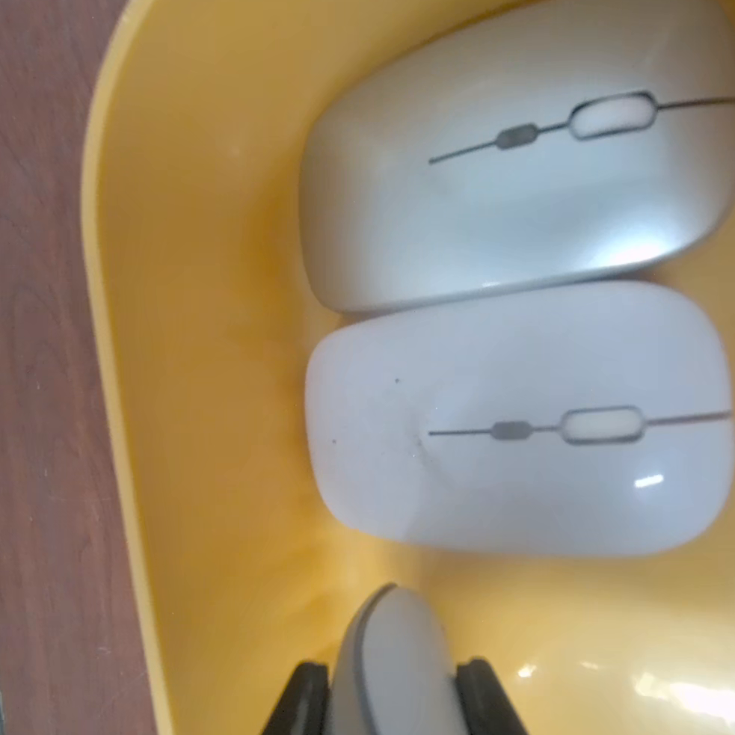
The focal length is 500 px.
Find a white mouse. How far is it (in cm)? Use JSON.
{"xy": [519, 424], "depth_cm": 11.4}
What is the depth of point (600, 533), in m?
0.112
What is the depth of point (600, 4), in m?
0.103
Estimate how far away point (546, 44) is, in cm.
10.7
